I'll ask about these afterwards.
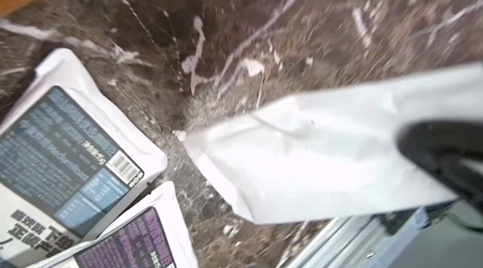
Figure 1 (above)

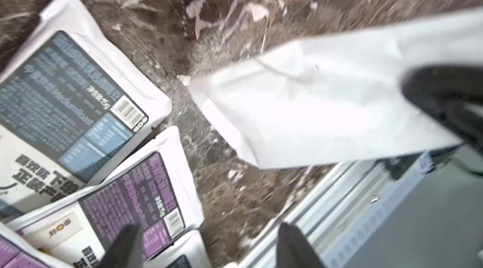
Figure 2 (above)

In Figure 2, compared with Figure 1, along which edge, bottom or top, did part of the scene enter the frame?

Bottom.

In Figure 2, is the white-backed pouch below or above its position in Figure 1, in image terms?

Above.

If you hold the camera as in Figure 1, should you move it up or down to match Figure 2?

Down.

